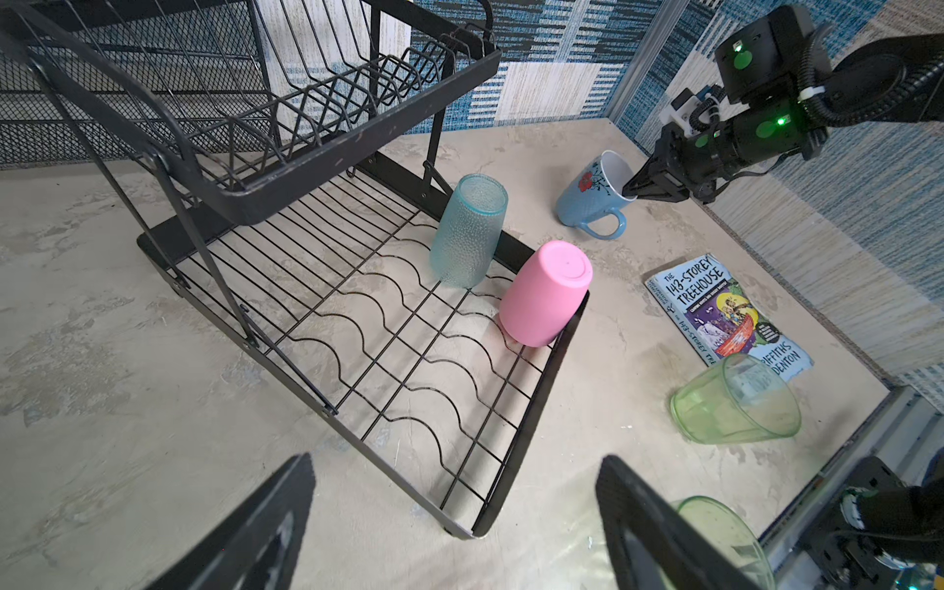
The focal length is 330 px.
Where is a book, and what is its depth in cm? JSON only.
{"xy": [696, 289], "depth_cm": 50.1}
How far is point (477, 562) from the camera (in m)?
0.29
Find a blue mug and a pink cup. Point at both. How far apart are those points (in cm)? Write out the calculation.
Blue mug: pixel (591, 199), depth ≈ 50.0 cm
Pink cup: pixel (545, 293), depth ≈ 33.4 cm
Difference in the image plane ≈ 17.3 cm
Depth difference = 50.0 − 33.4 = 16.6 cm
Distance = √(difference in the image plane² + depth difference²) = √(17.3² + 16.6²) = 24.0 cm
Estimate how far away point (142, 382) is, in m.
0.31
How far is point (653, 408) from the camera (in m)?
0.41
